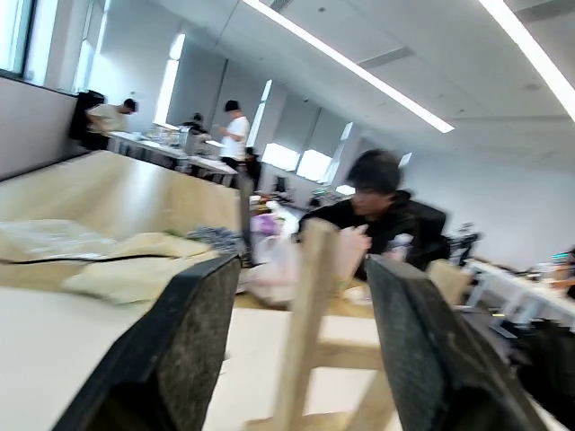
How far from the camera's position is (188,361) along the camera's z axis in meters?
0.06

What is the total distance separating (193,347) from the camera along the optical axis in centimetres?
6.5

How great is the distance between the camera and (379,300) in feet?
0.27

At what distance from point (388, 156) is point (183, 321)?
91.3 cm

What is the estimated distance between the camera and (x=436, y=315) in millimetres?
61

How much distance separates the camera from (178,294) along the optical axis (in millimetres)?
65

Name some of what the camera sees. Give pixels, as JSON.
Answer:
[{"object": "standing legs", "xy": [305, 332]}]

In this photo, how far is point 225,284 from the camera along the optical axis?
86mm

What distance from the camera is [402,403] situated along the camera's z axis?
2.71 inches

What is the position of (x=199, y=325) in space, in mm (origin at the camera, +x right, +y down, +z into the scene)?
(-24, 22, 67)

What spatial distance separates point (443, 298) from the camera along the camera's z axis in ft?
0.21

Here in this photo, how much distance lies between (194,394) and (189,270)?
0.03 metres

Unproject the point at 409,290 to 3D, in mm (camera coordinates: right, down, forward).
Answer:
(28, 13, 67)
